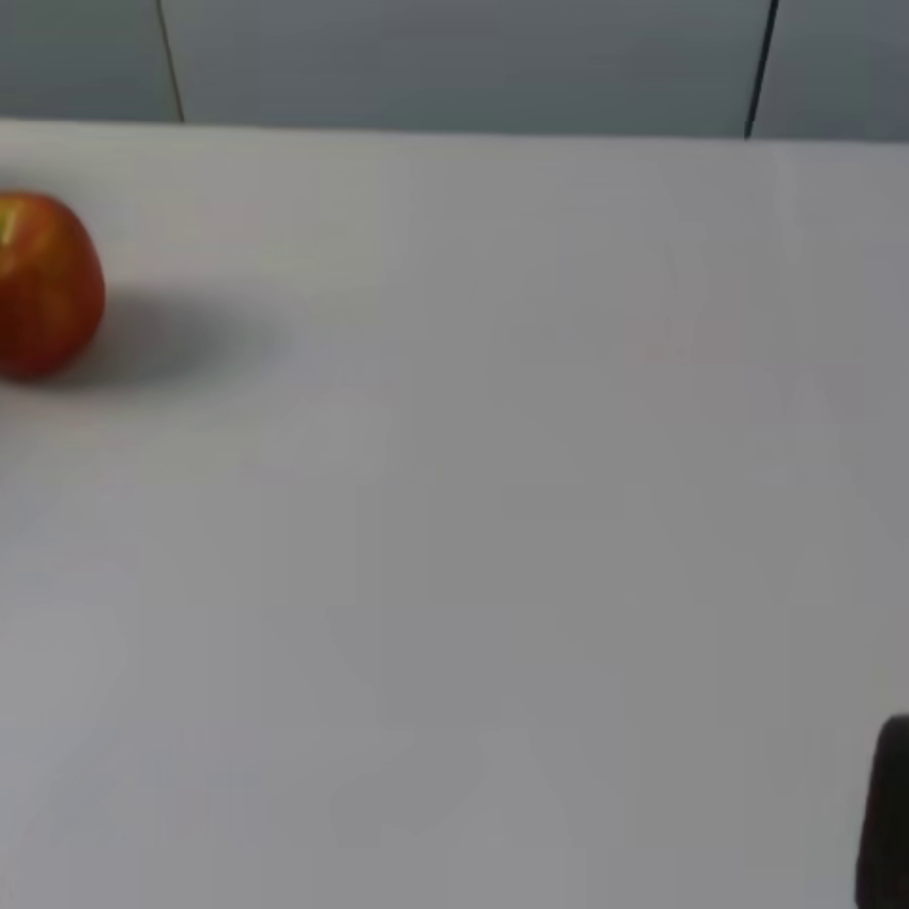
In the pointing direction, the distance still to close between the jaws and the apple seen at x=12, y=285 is 39.7 centimetres.
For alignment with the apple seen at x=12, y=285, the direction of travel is left.
